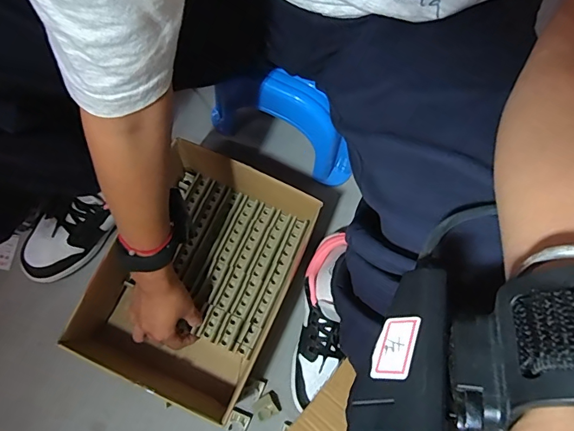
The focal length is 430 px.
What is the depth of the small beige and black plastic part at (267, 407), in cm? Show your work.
Edge pixels: (254, 412), (279, 399)
True span ≈ 3.9 cm
Span in pixels = √((279 - 254)² + (412 - 399)²) = 28 px
Distance = focal length · true span / span in pixels = 430 · 3.9 / 28 = 59.9 cm
